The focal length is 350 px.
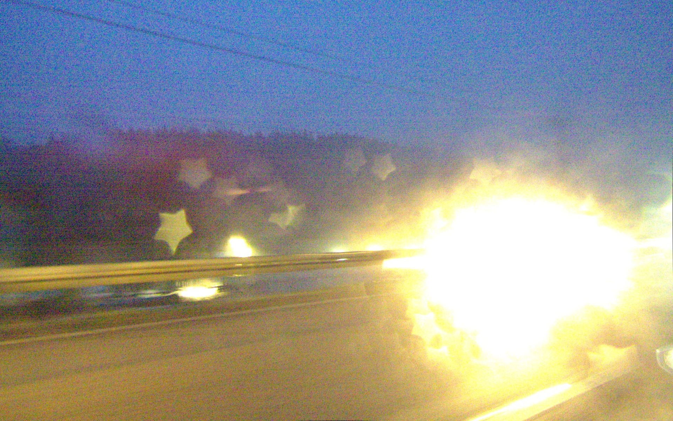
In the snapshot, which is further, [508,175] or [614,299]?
[508,175]

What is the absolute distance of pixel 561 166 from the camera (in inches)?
715

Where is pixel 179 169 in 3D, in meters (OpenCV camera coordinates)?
(-8.97, -2.33, 19.36)

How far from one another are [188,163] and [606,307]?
22.3m

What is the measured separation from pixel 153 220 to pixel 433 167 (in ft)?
67.4

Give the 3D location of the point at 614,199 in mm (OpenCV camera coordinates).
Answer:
(5078, -243, 6357)

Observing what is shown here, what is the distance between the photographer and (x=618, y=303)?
5.85 meters

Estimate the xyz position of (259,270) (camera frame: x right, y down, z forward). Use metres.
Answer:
(-1.42, 0.98, 6.15)

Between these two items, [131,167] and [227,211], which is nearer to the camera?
[227,211]

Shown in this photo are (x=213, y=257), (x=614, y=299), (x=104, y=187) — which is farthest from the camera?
(x=104, y=187)

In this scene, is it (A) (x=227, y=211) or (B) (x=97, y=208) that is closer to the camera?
(A) (x=227, y=211)

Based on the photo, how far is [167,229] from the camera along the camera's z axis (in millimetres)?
25220

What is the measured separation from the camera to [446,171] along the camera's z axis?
9.92 m

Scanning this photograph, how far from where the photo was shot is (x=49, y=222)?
1731 centimetres

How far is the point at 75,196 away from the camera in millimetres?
20520

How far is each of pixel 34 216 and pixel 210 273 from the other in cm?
1708

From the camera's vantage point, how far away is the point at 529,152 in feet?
29.5

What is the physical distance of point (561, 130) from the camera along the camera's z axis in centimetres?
1818

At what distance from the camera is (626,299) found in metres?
6.24

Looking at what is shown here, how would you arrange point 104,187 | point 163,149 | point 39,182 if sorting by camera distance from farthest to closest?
point 104,187 > point 163,149 > point 39,182

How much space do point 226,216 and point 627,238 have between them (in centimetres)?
1912

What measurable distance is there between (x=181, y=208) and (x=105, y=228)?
4.20 m

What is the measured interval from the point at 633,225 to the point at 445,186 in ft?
14.6
